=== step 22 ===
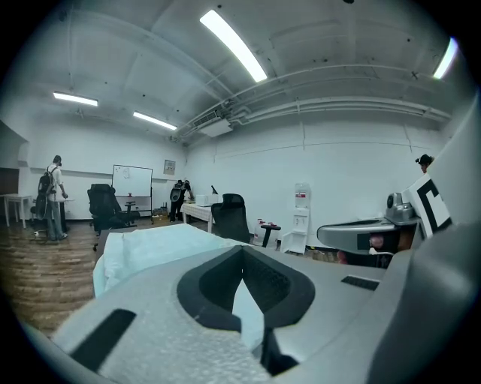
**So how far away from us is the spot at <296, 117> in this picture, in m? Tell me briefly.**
Approximately 2.13m.

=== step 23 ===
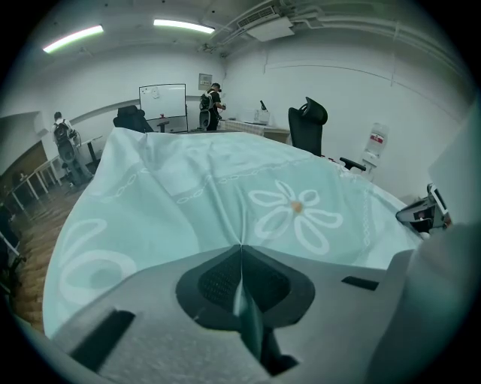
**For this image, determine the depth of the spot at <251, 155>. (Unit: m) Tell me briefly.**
Maybe 0.33m.

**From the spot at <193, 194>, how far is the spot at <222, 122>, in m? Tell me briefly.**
About 2.72m.

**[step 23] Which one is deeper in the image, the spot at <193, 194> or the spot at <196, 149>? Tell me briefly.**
I think the spot at <196, 149>.

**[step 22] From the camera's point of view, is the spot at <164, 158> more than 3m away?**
yes

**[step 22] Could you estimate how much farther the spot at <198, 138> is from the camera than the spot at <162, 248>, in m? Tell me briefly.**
Just about 3.37m.

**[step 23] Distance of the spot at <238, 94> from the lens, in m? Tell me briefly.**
The depth is 2.65m.

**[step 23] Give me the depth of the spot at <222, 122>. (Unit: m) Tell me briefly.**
It's 2.37m away.

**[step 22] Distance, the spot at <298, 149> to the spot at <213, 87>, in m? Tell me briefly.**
Straight line: 2.29m.

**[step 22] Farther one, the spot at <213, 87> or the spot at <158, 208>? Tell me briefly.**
The farther one is the spot at <158, 208>.

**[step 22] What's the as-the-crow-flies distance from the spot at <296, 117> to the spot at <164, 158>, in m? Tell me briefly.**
They're about 4.29m apart.

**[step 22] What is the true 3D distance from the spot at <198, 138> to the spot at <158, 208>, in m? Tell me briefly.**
approx 2.94m

